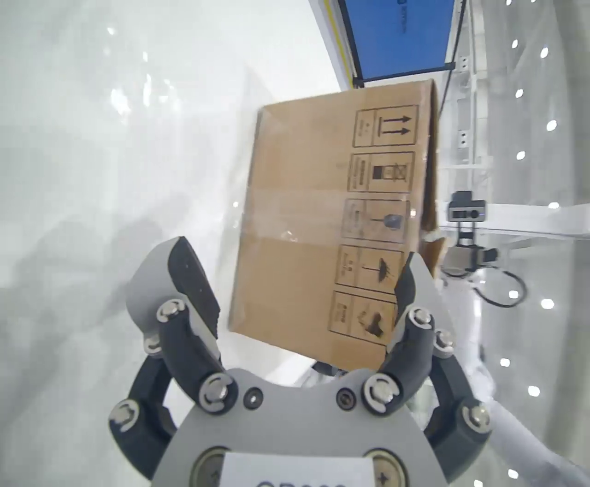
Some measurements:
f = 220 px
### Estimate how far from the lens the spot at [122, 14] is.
0.29 metres.

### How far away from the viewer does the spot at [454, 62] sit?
2.20 metres.

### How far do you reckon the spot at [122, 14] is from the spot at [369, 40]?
2.72 metres.

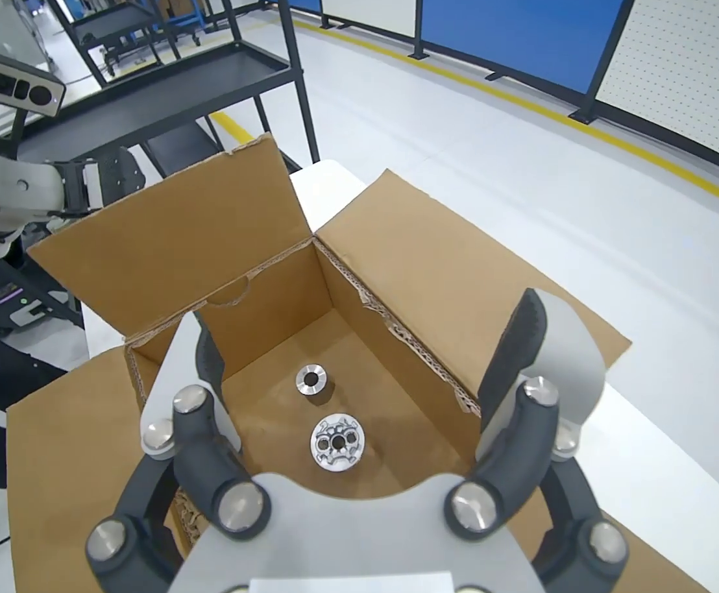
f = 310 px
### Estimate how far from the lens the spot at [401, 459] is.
0.37 metres.

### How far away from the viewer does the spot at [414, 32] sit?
2.37 metres.

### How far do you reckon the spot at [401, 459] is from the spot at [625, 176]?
1.89 metres.

